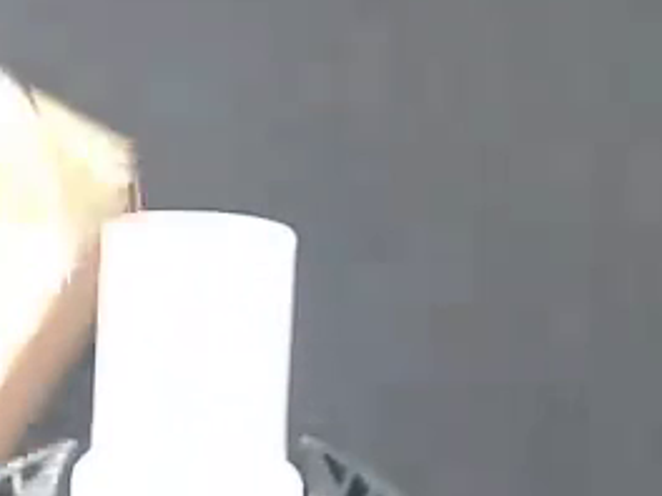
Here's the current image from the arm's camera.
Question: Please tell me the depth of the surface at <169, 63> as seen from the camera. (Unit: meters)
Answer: 0.399

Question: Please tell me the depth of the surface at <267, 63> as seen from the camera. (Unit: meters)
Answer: 0.401

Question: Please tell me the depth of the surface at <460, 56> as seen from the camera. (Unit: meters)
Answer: 0.408

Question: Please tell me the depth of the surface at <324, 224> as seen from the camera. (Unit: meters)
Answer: 0.379

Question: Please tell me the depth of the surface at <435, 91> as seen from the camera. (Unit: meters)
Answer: 0.402

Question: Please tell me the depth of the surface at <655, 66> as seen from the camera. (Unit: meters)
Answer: 0.411

